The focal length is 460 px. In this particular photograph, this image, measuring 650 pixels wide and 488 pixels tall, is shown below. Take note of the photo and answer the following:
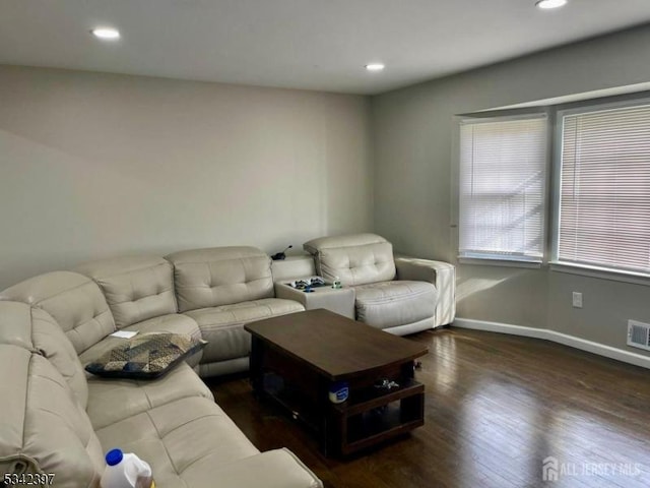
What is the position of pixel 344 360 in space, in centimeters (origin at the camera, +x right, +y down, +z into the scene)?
(10, 61, 242)

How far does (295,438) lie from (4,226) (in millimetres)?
2800

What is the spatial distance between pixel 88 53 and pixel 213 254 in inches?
69.2

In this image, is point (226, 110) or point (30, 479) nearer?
point (30, 479)

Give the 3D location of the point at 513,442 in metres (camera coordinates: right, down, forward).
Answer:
(1.02, 1.07, 2.48)

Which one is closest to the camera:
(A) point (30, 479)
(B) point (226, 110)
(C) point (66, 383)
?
(A) point (30, 479)

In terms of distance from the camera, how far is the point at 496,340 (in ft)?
13.6

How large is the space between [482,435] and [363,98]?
387cm

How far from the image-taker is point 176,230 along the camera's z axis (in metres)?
4.25

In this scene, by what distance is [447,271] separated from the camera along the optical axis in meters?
4.41

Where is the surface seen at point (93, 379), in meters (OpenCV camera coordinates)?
(-1.16, 0.68, 2.31)

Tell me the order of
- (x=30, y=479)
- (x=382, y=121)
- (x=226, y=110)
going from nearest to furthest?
1. (x=30, y=479)
2. (x=226, y=110)
3. (x=382, y=121)

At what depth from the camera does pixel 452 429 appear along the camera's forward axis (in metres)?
2.62

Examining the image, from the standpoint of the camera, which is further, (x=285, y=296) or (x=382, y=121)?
(x=382, y=121)

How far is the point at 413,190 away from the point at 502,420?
2732mm

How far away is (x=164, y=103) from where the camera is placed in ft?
13.4

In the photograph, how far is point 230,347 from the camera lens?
10.9ft

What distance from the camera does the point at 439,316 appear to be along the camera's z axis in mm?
4414

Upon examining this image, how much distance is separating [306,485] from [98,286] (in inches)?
94.7

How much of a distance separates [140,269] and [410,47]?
2610 mm

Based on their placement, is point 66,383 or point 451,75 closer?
point 66,383

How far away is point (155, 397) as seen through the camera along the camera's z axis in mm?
2115

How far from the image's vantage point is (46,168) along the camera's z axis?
368 cm
